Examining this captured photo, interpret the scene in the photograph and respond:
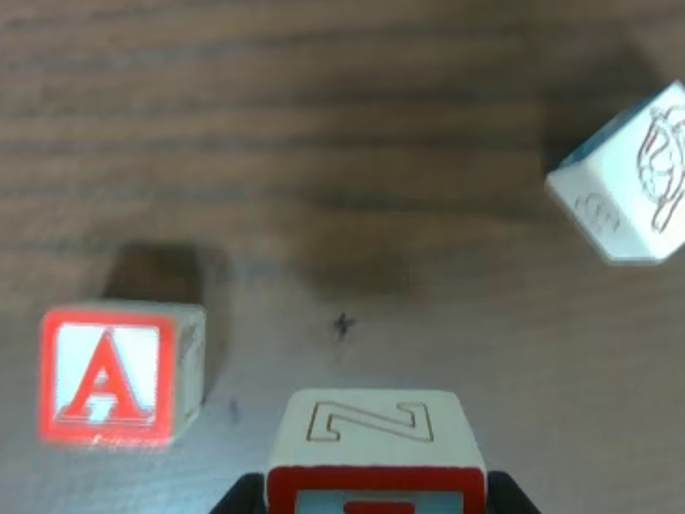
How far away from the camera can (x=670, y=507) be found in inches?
6.58

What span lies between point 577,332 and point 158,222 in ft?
0.393

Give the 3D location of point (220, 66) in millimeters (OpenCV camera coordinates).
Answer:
(-33, -51, 169)

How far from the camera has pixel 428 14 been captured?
169 mm

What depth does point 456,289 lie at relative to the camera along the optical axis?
0.168 m

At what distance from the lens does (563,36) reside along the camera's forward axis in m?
0.169

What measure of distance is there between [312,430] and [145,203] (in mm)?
99

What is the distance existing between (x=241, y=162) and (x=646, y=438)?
0.138m

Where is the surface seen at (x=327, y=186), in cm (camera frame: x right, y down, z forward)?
(-0.4, -1.9, 16.8)

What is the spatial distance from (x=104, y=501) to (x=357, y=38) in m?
0.145

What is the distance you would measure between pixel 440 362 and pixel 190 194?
0.083 m

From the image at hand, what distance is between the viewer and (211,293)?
0.168m

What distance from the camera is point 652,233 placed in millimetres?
139

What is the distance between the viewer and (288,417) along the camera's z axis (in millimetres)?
97

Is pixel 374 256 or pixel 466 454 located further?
pixel 374 256

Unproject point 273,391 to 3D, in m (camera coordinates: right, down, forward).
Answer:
(-0.019, 0.037, 0.167)

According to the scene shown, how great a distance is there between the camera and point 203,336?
0.166 metres

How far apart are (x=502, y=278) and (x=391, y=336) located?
0.114ft

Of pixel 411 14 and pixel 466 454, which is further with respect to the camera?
pixel 411 14

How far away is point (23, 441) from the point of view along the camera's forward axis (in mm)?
167

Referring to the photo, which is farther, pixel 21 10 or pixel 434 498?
pixel 21 10
